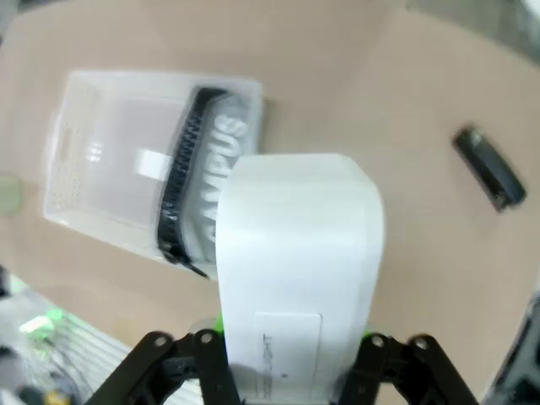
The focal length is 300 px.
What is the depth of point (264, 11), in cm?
37.1
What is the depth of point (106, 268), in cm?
42.1
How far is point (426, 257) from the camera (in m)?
0.351
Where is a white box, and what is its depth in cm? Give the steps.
Location: (295, 254)
Edges: (218, 279), (376, 279)
Span in the image = 376 − 218 = 158 px
True span ≈ 4.7 cm
Distance = focal length × true span / span in the image = 300 × 4.7 / 158 = 8.9 cm
